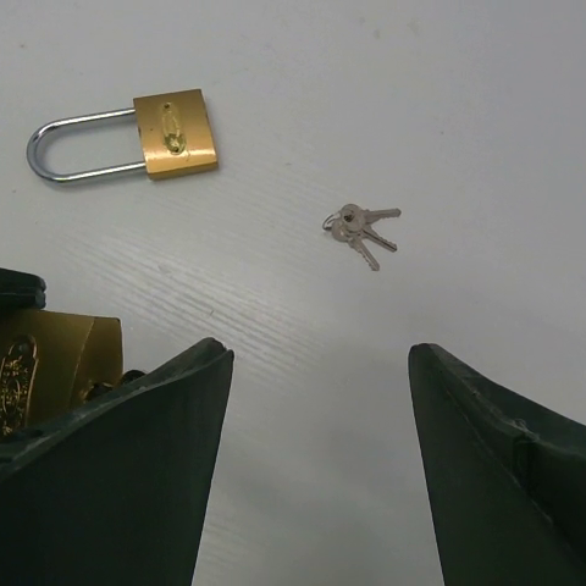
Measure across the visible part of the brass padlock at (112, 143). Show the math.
Actual size ≈ 11.6 cm
Endpoints: (27, 158), (210, 128)
Apparent size = √((210 − 27)² + (158 − 128)²) = 185 px
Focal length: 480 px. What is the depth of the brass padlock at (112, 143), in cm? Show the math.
Depth = focal length × actual size / apparent size = 480 × 11.6 / 185 = 30.1 cm
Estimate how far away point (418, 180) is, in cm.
33.9
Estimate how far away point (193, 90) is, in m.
0.317
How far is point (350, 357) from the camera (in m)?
0.301
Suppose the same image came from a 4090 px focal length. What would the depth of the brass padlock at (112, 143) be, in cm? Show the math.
Depth = focal length × actual size / apparent size = 4090 × 11.6 / 185 = 256.5 cm
